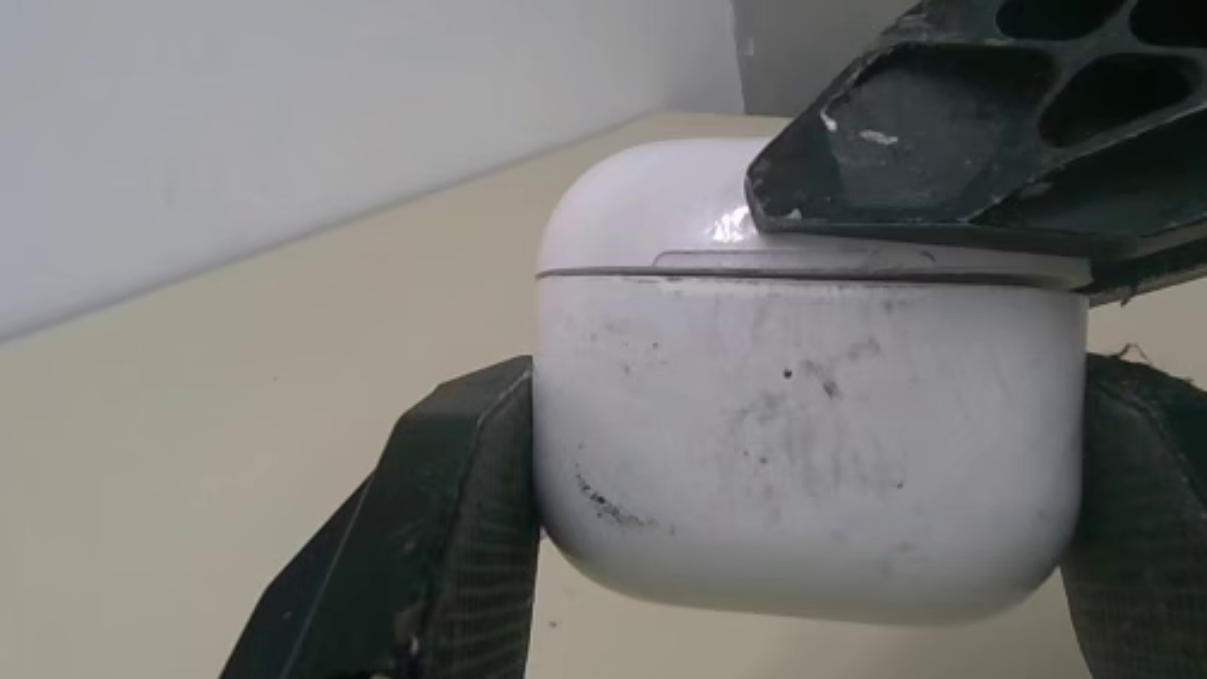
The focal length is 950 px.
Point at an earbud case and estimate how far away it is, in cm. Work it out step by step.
Pixel: (788, 399)
Edges: (533, 366), (1082, 393)
Size in the image = √((1082 - 533)² + (393 - 366)²) = 550 px
Actual size ≈ 4.8 cm
Distance = focal length × actual size / size in the image = 950 × 4.8 / 550 = 8.3 cm
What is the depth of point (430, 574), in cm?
6.3
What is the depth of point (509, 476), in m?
0.080
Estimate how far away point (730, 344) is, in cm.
7.8
